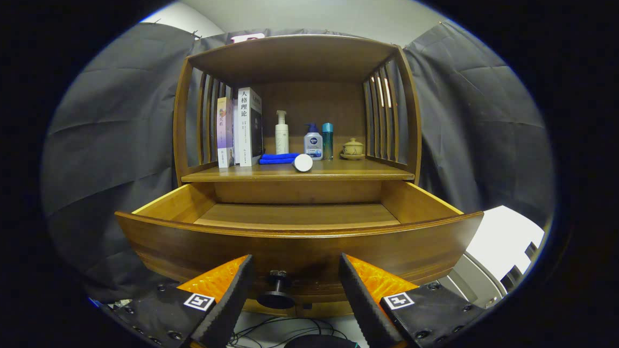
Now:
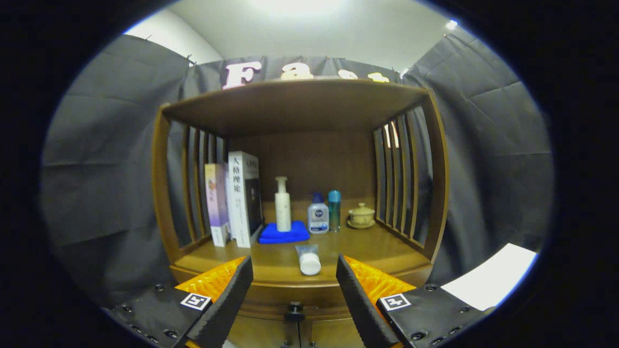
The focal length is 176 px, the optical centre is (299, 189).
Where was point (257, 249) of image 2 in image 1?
[257, 167]
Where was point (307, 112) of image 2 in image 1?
[304, 61]
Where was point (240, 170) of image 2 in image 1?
[248, 100]
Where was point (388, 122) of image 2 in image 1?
[373, 74]
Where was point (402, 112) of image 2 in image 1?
[382, 63]
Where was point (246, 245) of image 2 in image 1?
[248, 164]
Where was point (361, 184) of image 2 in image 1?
[353, 125]
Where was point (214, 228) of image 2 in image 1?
[220, 149]
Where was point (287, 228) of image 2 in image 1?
[285, 152]
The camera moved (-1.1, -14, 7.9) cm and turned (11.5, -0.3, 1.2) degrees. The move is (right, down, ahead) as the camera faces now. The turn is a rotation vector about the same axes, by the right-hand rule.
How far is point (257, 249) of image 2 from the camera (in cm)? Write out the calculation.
Match in image 1: (257, 167)
Lens distortion: too large to triangulate
Depth by eye ~ 39.4 cm
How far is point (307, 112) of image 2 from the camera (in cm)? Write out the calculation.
Match in image 1: (304, 61)
Lens distortion: too large to triangulate
Depth by eye ~ 39.0 cm
